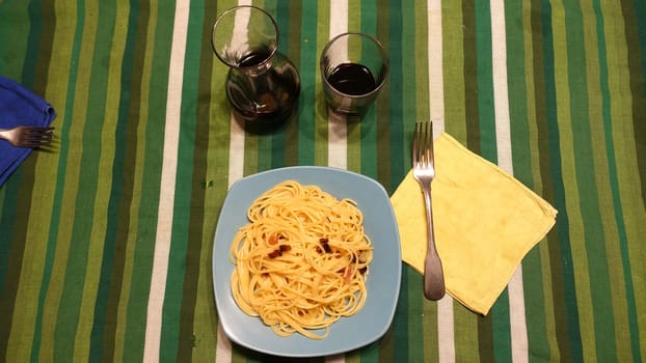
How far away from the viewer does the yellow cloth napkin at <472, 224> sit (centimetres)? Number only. 85.9
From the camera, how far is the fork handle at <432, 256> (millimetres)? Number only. 834
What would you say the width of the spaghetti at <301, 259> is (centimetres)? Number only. 16.2
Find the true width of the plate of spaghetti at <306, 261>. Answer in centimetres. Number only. 21.9
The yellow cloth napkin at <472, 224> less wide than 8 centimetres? no
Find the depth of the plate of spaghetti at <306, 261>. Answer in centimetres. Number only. 82.6
